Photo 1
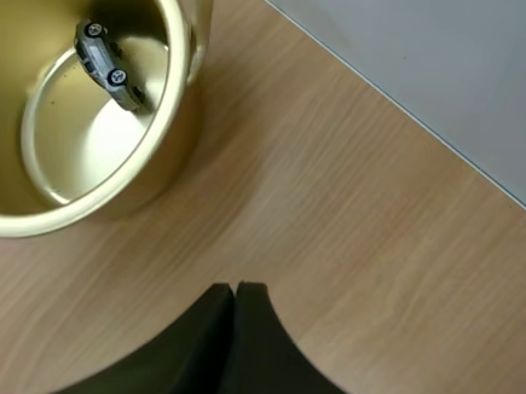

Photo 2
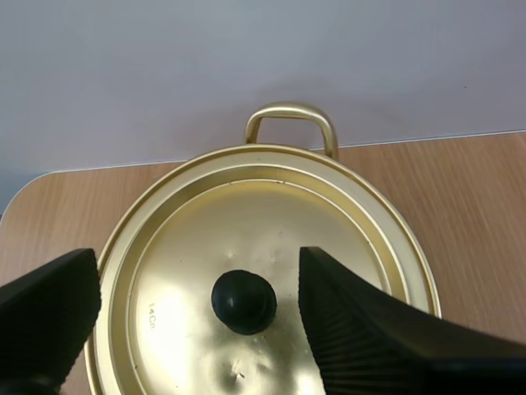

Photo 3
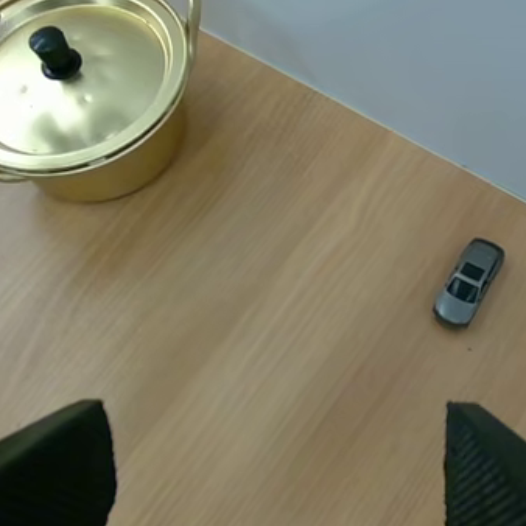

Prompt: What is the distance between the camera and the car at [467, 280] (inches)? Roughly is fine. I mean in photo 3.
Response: 16

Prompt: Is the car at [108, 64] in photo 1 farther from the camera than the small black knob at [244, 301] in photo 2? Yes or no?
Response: Yes.

